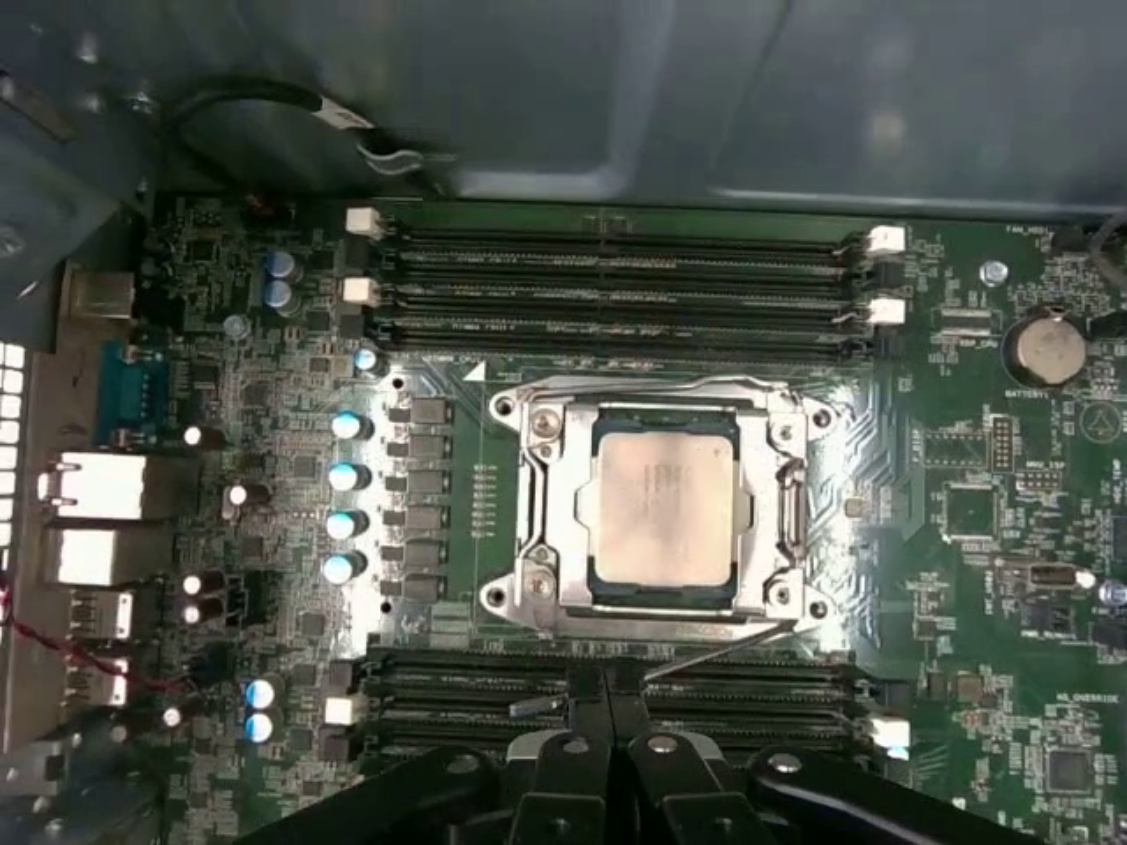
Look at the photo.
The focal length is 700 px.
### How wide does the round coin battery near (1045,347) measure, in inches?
0.9 inches.

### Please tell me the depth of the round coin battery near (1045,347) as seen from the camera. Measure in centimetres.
20.2 centimetres.

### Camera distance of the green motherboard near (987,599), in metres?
0.204 metres.

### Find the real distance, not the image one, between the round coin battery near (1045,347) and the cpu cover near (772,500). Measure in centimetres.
9.3 centimetres.

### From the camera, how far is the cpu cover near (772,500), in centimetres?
19.9 centimetres.

